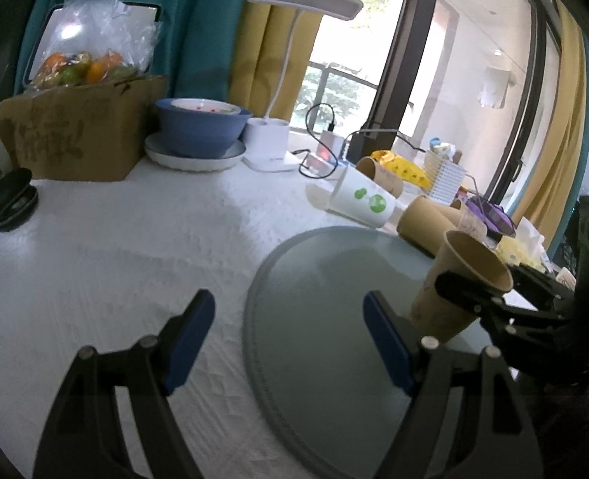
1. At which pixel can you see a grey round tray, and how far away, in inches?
(320,293), 8.0 inches
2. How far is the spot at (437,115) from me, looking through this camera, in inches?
~72.1 inches
